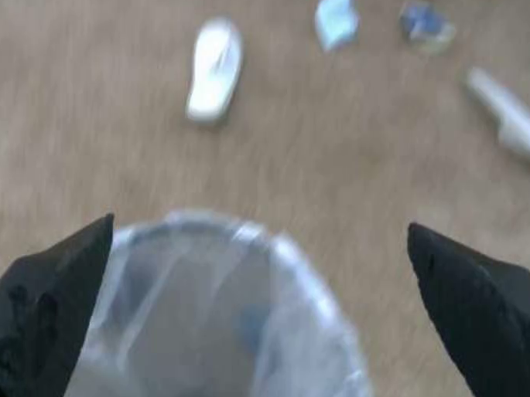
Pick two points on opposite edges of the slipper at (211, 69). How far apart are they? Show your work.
Real span ≈ 10.0 cm
Opposite edges: (193, 67), (239, 74)
Span in the image = √((239 - 193)² + (74 - 67)²) = 47 px
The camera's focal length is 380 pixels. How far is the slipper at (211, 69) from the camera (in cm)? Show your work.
Distance from the camera = focal length × real span / span in the image = 380 × 10.0 / 47 = 80.9 cm
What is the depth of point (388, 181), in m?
0.710
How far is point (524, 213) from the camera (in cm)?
69.7
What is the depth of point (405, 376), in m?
0.543
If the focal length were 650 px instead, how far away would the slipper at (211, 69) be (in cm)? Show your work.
Distance from the camera = focal length × real span / span in the image = 650 × 10.0 / 47 = 138.3 cm
